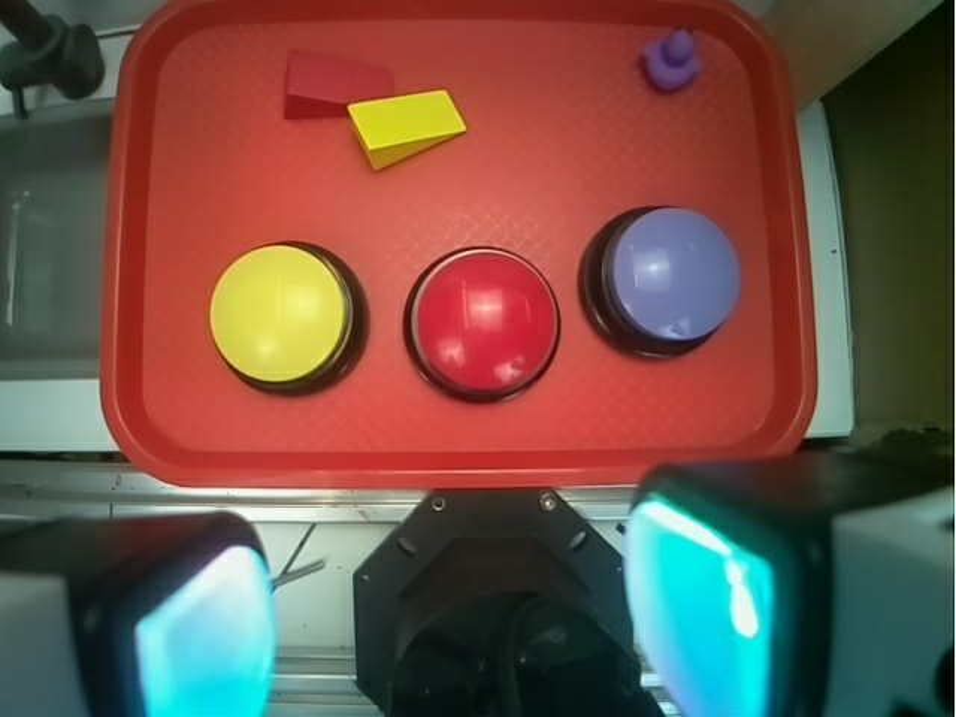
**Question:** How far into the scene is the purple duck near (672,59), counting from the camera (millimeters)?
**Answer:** Approx. 282 millimetres

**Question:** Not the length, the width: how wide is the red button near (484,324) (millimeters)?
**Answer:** Approx. 82 millimetres

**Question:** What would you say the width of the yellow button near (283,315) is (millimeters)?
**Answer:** Approx. 72 millimetres

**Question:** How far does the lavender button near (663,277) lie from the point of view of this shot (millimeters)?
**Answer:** Approx. 259 millimetres

